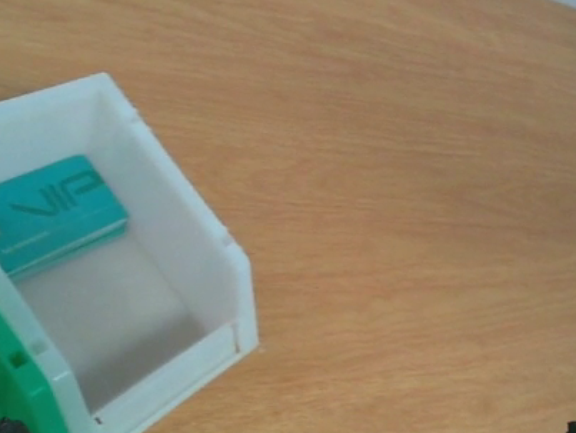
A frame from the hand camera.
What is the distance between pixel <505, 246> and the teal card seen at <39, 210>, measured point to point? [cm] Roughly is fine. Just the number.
41
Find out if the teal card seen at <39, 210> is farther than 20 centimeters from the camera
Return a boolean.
True
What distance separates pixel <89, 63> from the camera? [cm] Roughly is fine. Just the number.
43
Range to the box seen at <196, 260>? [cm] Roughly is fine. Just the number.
33
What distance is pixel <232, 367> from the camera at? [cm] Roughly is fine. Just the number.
36
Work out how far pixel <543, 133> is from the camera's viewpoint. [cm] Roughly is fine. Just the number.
67
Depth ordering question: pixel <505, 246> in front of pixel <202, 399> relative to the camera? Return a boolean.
False
